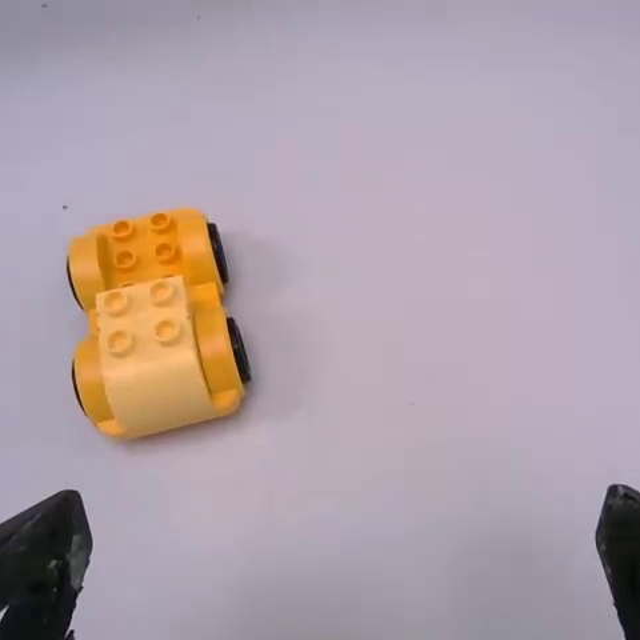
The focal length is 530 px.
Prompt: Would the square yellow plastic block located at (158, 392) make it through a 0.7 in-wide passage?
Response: No

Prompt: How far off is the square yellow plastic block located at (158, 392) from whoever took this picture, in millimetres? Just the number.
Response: 178

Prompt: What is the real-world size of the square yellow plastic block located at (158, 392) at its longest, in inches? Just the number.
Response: 2.1

